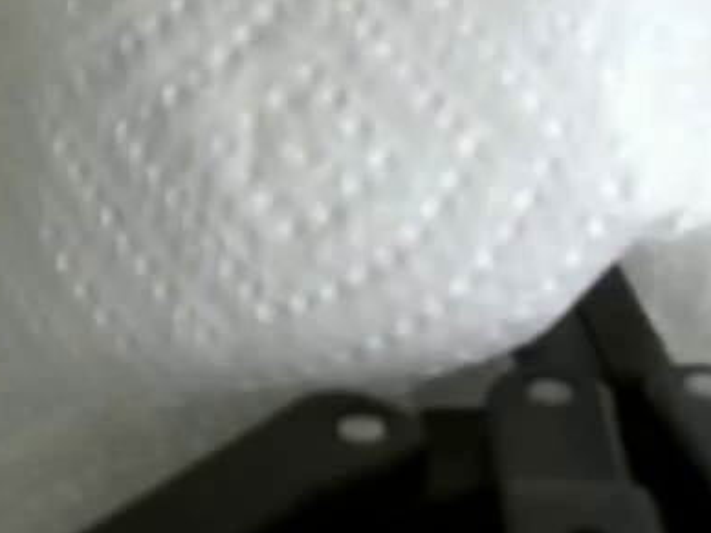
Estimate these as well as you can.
lens-to-spot at pixel <583, 251> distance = 13.4 cm
estimated depth of the spot at pixel <394, 356> = 13.4 cm
measured depth of the spot at pixel <634, 385> = 13.6 cm
distance camera to the spot at pixel <477, 488> = 12.3 cm
the spot at pixel <477, 488> ↔ the spot at pixel <583, 251> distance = 2.7 cm
